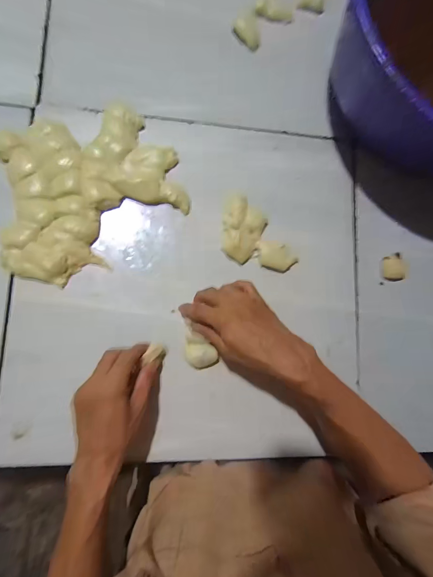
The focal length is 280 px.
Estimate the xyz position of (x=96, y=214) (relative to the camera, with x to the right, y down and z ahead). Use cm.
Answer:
(-16.9, -10.5, 38.9)

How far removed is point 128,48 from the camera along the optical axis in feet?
2.061

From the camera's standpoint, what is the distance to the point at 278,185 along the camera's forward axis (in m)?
0.444

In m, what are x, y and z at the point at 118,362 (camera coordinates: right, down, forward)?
(-0.115, 0.087, 0.325)

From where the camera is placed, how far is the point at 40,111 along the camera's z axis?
0.412 m

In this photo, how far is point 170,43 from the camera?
651 mm

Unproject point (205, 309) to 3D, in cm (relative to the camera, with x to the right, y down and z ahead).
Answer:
(-1.4, 2.6, 33.4)

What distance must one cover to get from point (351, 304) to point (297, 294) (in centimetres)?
8.6

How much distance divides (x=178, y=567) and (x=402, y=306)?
19.49 inches

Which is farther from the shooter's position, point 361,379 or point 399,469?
point 361,379

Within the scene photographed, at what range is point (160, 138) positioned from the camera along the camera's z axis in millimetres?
428

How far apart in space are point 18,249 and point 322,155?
18.21 inches

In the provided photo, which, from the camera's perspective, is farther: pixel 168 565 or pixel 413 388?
pixel 413 388

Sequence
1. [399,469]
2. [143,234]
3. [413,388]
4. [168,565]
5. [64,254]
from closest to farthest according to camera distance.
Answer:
1. [168,565]
2. [399,469]
3. [64,254]
4. [143,234]
5. [413,388]

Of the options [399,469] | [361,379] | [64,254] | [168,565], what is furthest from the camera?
[361,379]

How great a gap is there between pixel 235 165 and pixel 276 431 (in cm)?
42.3

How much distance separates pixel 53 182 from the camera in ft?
1.249

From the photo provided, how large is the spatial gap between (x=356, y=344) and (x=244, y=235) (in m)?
0.242

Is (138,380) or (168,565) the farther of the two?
(138,380)

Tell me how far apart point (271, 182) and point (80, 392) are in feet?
1.314

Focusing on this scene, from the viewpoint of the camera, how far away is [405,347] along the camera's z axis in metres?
0.503

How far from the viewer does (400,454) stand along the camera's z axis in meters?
0.300

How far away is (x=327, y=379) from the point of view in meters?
0.298
